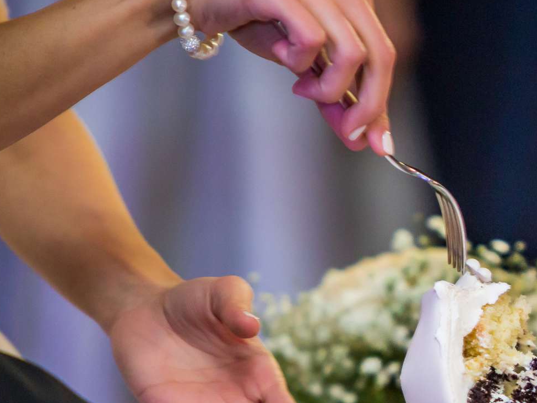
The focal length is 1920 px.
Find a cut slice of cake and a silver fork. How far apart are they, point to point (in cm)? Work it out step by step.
Cut slice of cake: at (483, 383), depth ≈ 102.6 cm
Silver fork: at (440, 189), depth ≈ 100.5 cm
Offset in the image plane ≈ 10.5 cm
Depth offset = 102.6 - 100.5 = 2.1 cm
Total distance = √(offset in the image plane² + depth offset²) = √(10.5² + 2.1²) = 10.7 cm
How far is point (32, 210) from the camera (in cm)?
117.9
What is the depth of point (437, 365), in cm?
99.5
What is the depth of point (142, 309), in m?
1.11
